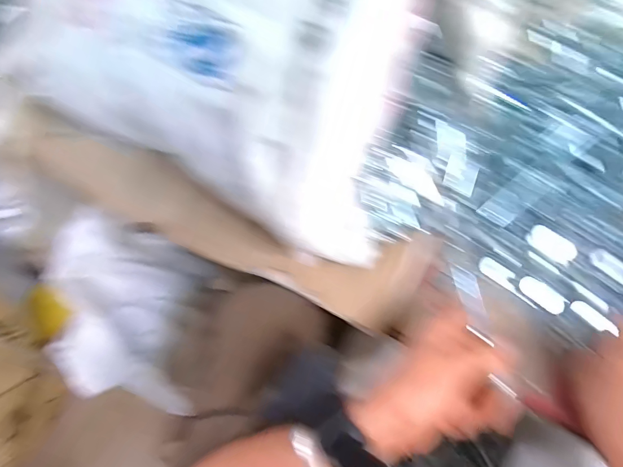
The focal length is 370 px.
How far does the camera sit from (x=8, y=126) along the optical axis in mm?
537

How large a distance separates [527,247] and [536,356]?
11.2 cm

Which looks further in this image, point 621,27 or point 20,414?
point 20,414

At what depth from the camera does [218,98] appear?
32.8 centimetres

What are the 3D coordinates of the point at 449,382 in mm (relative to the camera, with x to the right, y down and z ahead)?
(106, 114, 282)

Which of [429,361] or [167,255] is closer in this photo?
[429,361]

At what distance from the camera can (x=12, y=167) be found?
604mm

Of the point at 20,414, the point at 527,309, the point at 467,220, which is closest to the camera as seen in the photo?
the point at 527,309

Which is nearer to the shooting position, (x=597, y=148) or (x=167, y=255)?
(x=597, y=148)

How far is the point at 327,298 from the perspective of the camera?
0.38 metres

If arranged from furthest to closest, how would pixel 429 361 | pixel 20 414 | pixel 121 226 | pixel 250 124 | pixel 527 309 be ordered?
pixel 20 414
pixel 121 226
pixel 527 309
pixel 250 124
pixel 429 361

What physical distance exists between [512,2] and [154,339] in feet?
2.81

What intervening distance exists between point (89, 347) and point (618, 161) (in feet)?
2.47

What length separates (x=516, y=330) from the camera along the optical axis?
365 mm

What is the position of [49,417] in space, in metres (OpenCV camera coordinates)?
(-0.522, 0.367, 0.732)

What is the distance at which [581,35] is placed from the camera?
0.57 m

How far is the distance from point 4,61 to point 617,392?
82.2 cm

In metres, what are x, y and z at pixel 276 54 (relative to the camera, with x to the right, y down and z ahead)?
(-0.032, -0.163, 0.335)

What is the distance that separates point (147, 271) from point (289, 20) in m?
0.46

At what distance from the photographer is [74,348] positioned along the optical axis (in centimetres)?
57.0

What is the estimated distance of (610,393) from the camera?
29.2 cm

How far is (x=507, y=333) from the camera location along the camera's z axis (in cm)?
36.6

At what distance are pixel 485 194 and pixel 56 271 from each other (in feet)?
2.03
